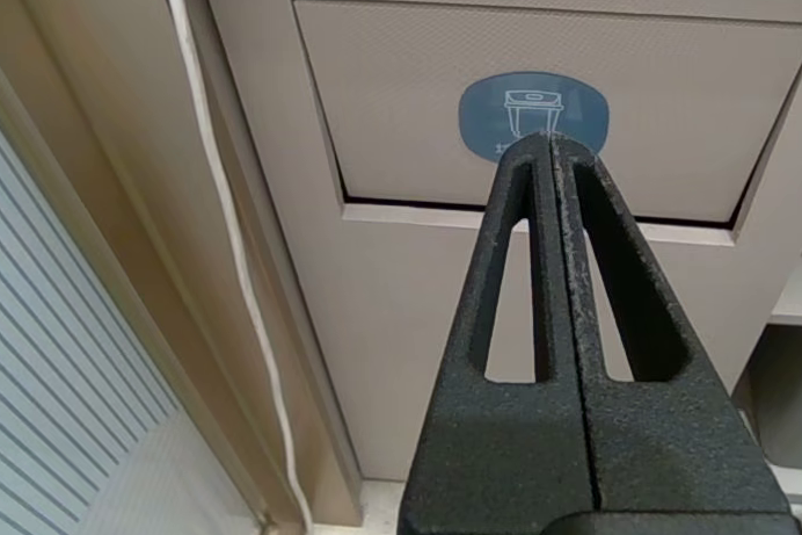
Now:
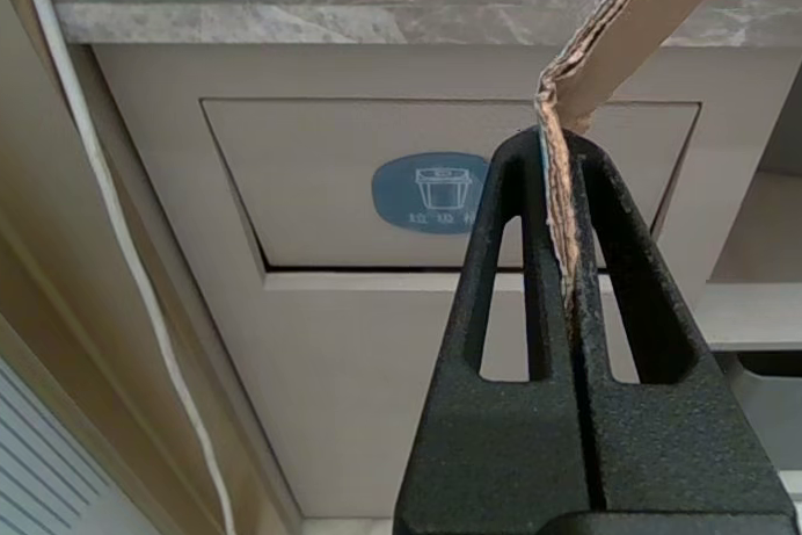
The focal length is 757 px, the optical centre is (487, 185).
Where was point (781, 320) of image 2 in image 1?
out of view
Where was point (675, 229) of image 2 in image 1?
[777, 176]
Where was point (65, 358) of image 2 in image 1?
[143, 266]
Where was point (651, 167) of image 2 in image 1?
[757, 102]
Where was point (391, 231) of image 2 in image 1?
[474, 162]
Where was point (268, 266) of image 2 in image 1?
[346, 196]
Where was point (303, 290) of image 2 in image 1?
[380, 223]
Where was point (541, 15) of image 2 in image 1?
out of view
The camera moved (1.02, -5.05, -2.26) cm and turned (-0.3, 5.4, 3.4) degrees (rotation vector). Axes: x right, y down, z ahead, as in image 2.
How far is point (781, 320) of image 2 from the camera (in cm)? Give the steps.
Match in image 1: out of view, so can't triangulate
Depth ≈ 71.7 cm
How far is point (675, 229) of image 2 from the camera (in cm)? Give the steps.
Match in image 1: (777, 176)
Lens distortion: small
Without the rotation = (777, 176) rotated by (0.3, -5.4, -3.4) degrees = (697, 158)
Shift in y = 158 − 229 = -71 px
Pixels from centre = 158 − 185 = -27 px
Depth = (focal length × move down − pixels from centre × move ahead) ÷ shift = (757 × (-5.05) − (-27) × (-2.26)) ÷ (-71) = (-3822.85 − 61.02) ÷ (-71) = -3883.87 ÷ (-71) = 54.7 cm
